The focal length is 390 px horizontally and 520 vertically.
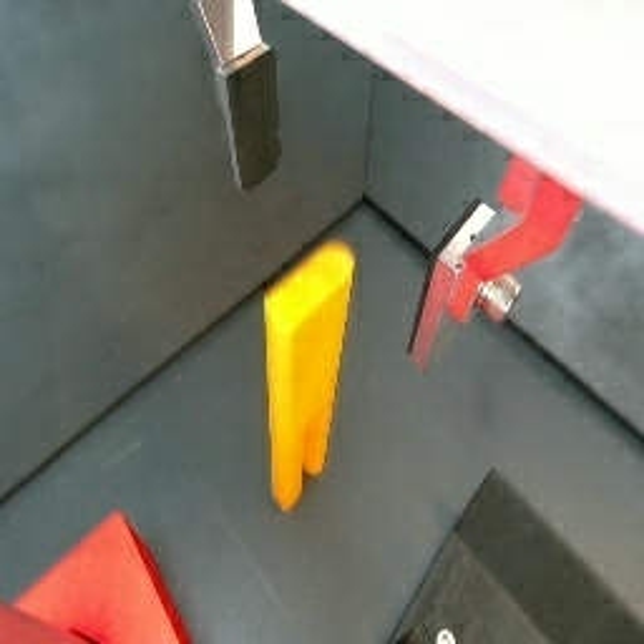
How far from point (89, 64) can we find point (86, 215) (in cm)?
7.6

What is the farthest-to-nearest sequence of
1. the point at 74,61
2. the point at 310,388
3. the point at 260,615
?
the point at 74,61, the point at 260,615, the point at 310,388

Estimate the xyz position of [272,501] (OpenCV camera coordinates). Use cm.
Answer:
(-2.8, 9.0, 26.0)

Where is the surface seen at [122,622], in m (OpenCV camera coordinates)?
(-0.089, 0.105, 0.180)

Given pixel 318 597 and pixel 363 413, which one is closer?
pixel 318 597

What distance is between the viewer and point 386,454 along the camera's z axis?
0.918ft

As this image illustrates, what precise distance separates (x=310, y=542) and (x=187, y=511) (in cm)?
8.1

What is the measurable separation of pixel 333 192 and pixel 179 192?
0.15 metres

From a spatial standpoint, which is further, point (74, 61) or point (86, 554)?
point (74, 61)

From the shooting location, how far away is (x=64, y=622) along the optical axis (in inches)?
7.04

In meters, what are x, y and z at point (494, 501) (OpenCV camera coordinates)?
(0.110, 0.083, 0.238)

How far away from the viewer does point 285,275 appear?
0.35 m

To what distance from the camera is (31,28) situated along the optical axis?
0.797ft

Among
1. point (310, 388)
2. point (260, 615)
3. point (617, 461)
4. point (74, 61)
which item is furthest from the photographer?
point (617, 461)

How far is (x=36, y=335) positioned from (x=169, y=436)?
9.8cm

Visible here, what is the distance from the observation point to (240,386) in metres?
0.30

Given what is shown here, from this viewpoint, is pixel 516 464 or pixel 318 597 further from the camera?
pixel 516 464

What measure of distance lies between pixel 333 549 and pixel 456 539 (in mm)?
79

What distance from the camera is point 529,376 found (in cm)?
31.9

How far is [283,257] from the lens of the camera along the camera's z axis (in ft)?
1.15

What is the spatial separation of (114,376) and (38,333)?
0.05 m

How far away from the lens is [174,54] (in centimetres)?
29.0

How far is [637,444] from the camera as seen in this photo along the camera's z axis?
294mm
